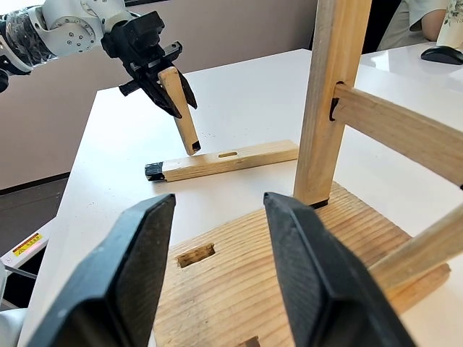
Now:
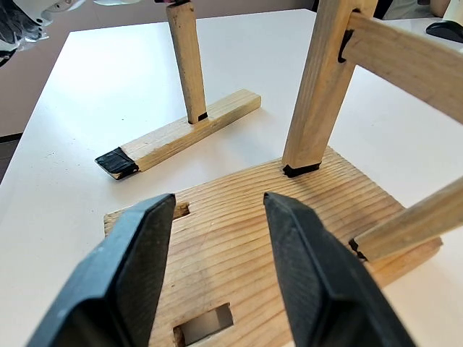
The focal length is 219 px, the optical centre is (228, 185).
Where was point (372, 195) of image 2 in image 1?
[380, 227]
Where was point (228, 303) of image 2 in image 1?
[256, 337]
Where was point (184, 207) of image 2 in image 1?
[210, 247]
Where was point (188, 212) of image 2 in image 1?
[213, 251]
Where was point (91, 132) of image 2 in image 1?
[124, 182]
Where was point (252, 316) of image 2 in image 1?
out of view
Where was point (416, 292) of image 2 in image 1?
[430, 318]
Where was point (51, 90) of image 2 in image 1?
[86, 145]
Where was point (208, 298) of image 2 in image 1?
[239, 332]
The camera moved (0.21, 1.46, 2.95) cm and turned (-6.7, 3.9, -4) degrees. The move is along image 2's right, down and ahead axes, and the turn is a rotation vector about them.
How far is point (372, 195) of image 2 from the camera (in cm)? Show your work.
Same point in image 1: (380, 227)
Lens distortion: small
Corrected for the turn = (380, 227) rotated by (6.7, -3.9, 4) degrees = (354, 209)
Disparity in x = 354 - 372 = -18 px
Pixels from centre = 354 - 228 = 126 px
Depth = (focal length · move right - pixels from centre · move ahead) / disparity = (219 · 0.21 - 126 · 2.95) / (-18) = (45.99 - 371.7) / (-18) = -325.71 / (-18) = 18.1 cm
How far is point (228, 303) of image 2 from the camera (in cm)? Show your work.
Same point in image 1: (256, 337)
Lens distortion: small
Corrected for the turn = (256, 337) rotated by (6.7, -3.9, 4) degrees = (231, 302)
Disparity in x = 231 - 228 = 3 px, too small to triangulate
Depth by eye ≈ 13.3 cm
